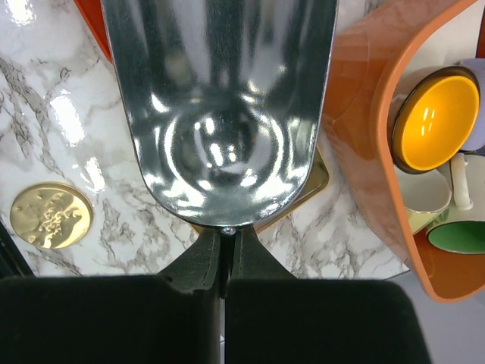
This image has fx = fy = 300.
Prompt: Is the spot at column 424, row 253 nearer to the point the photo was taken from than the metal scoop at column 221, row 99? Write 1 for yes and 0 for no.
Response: 0

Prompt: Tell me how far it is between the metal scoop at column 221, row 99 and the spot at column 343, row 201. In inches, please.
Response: 16.9 inches.

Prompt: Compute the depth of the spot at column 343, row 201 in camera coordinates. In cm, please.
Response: 48.7 centimetres.

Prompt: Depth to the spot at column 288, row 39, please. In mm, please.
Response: 89 millimetres.

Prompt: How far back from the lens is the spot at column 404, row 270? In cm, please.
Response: 62.4 centimetres.

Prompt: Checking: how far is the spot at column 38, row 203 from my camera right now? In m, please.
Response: 0.333 metres.

